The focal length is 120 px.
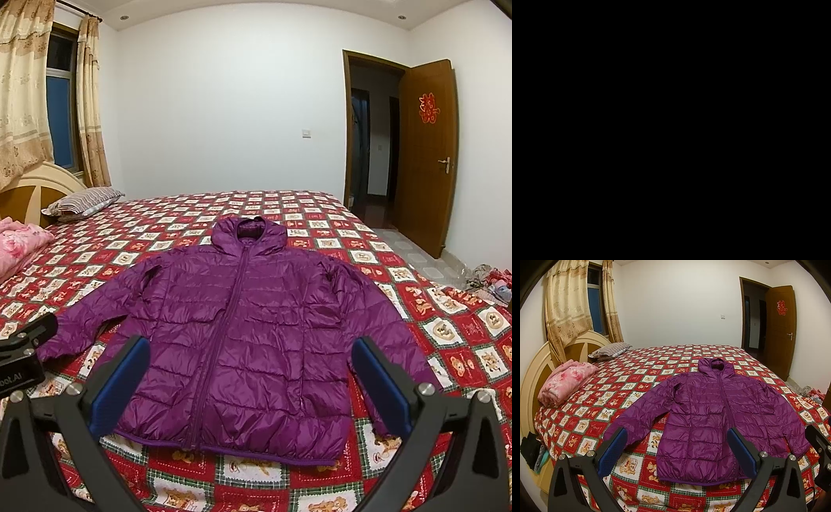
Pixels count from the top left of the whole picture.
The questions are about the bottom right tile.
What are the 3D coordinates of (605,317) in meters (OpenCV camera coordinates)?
(-1.208, -1.295, 1.462)

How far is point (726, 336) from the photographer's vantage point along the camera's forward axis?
2116mm

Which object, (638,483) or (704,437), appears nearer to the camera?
(638,483)

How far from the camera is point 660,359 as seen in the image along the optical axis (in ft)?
3.372

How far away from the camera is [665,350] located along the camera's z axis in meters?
1.298

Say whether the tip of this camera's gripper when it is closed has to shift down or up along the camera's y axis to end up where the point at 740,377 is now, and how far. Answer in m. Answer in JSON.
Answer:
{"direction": "up", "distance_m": 0.124}

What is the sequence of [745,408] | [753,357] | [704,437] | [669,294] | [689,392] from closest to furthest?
[704,437] < [745,408] < [689,392] < [753,357] < [669,294]

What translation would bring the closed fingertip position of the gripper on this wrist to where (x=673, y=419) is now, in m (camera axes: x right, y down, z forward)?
(-0.009, 0.055, 0.272)

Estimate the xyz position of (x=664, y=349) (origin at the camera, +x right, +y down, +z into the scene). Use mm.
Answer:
(-143, -520, 1346)

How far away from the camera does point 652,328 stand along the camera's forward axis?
212.0 cm

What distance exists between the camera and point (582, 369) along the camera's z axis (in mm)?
760

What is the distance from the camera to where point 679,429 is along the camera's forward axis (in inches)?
14.39

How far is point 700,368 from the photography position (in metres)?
0.697

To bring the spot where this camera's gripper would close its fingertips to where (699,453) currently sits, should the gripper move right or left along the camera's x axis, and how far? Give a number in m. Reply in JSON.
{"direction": "right", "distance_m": 0.061}

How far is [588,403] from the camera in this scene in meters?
0.535

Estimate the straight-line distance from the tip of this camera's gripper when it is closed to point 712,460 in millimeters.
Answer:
218

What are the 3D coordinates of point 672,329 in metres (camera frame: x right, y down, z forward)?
(-0.089, -1.281, 2.122)

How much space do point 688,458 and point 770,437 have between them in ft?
0.910

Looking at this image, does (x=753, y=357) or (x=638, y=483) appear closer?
(x=638, y=483)

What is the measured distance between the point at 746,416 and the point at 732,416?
53 millimetres

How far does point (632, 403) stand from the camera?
51.6cm

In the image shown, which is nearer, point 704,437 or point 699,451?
point 699,451

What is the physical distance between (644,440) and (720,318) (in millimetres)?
2483

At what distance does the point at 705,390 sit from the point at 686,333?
79.17 inches

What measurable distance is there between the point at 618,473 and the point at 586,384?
2.677ft

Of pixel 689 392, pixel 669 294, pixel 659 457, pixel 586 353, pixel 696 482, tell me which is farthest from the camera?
pixel 669 294

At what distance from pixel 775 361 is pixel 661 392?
2780 mm
